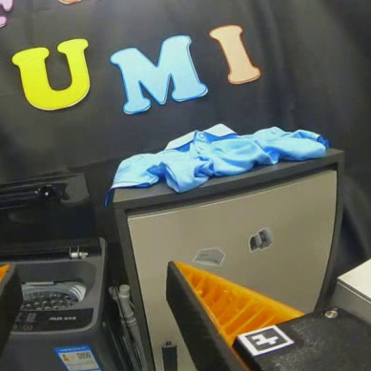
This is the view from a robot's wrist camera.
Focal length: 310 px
<question>Would you say the grey cabinet seen at x=243, y=258 lies more than 50 in from where the camera is? Answer yes or no.</question>
<answer>No.</answer>
<question>What's the spatial distance between the grey cabinet seen at x=243, y=258 and the point at x=344, y=78?</question>
<answer>About 39.8 in.</answer>
<question>Distance of the small dark top-loading washing machine seen at x=62, y=344 from the lens?</question>
<answer>About 19.8 in.</answer>
<question>How far is the point at x=258, y=80 located from the small dark top-loading washing machine seen at x=62, y=344?</question>
<answer>About 52.3 in.</answer>
<question>Tell me the distance between the camera and the point at x=293, y=193.</question>
<answer>About 19.3 in.</answer>
<question>I'd like to know the distance between the point at x=72, y=24 and the point at x=348, y=124.</question>
<answer>About 49.4 in.</answer>
